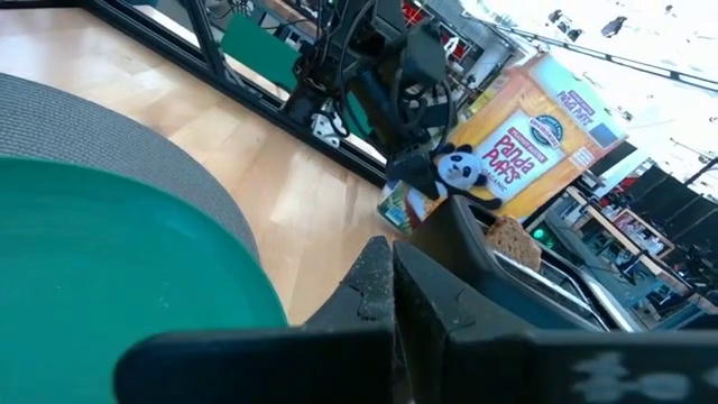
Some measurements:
How far does the brown toast slice @ <513, 238> sit to either side of the jaws?
Right: 12.3 cm

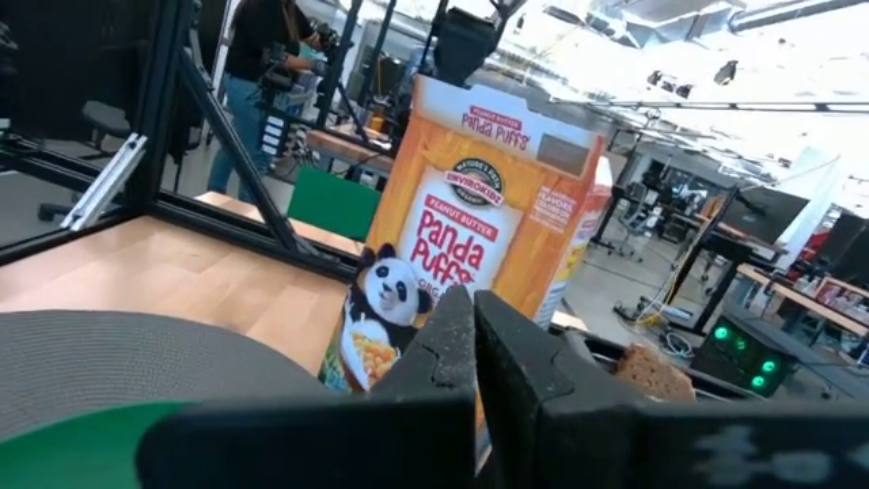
How far does the brown toast @ <653, 366> sit to either side of the jaws?
Right: 14.6 cm

